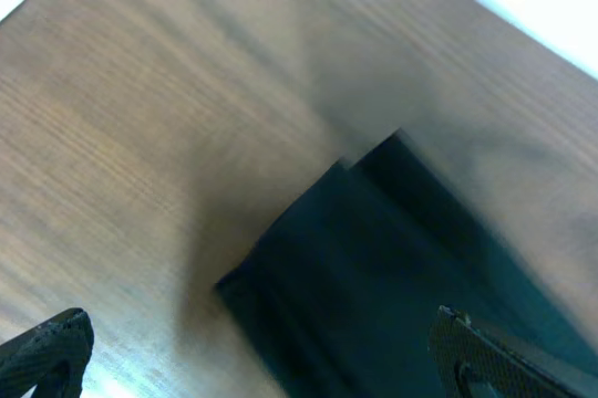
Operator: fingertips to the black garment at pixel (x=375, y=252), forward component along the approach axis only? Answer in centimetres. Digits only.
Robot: 8.1
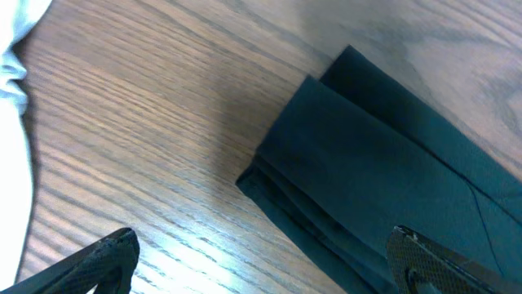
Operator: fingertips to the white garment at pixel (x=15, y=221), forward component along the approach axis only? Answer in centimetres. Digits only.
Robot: 6.0
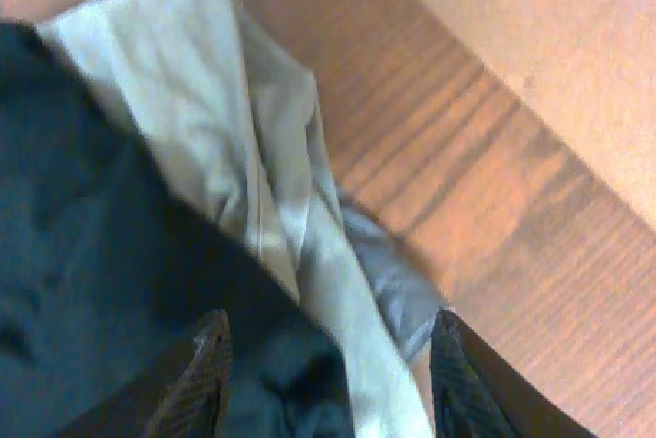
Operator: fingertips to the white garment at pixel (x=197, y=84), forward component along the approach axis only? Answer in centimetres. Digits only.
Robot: 14.1
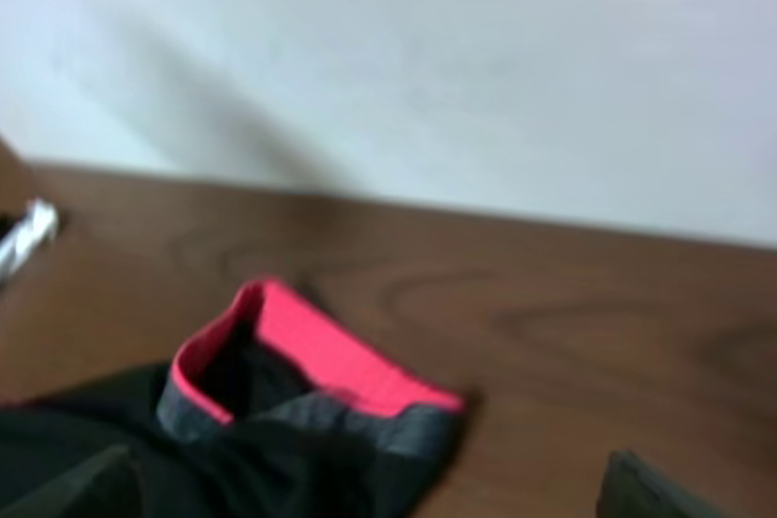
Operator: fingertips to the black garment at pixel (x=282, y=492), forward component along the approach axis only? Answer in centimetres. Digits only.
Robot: 20.1
